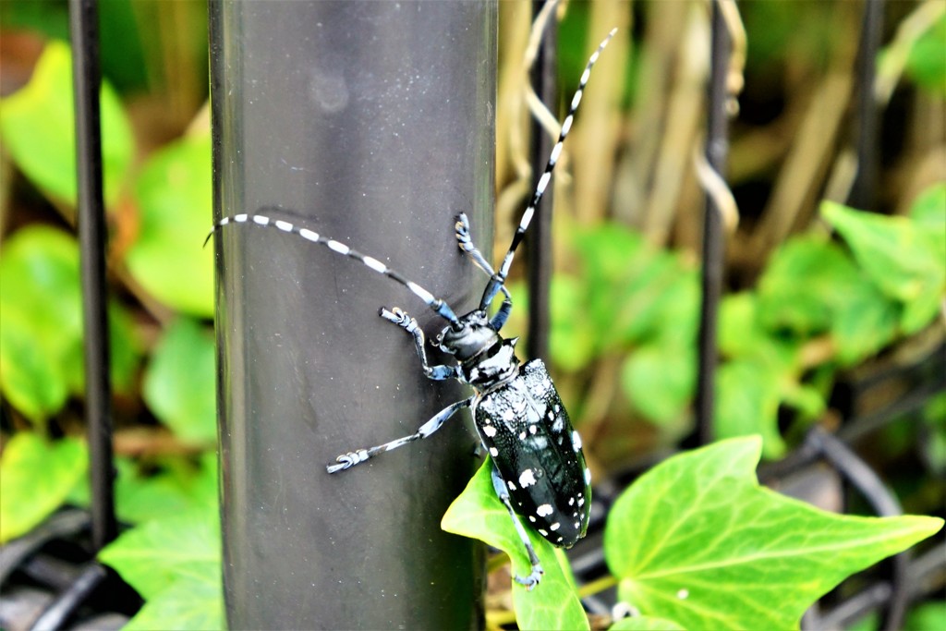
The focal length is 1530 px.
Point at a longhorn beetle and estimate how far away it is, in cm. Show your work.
Position in the image: (496, 384)
Edges: (458, 218), (556, 543)
Apparent span = √((556 − 458)² + (543 − 218)²) = 339 px
Real span ≈ 3.8 cm
Distance = focal length × real span / apparent span = 1530 × 3.8 / 339 = 17.2 cm
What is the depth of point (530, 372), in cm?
17.7
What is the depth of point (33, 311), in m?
0.258
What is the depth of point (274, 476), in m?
0.154
